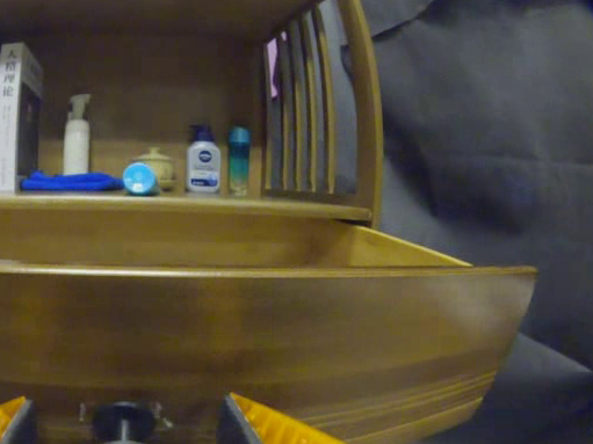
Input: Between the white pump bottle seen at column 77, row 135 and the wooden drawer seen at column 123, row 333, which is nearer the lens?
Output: the wooden drawer
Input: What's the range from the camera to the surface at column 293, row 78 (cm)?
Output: 60.0 centimeters
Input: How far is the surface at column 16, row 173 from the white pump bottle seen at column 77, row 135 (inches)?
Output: 6.1 inches
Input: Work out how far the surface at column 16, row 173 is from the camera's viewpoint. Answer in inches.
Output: 16.4 inches
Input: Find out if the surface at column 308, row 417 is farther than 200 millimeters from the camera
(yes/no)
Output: no
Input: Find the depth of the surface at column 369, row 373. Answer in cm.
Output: 17.5 centimeters
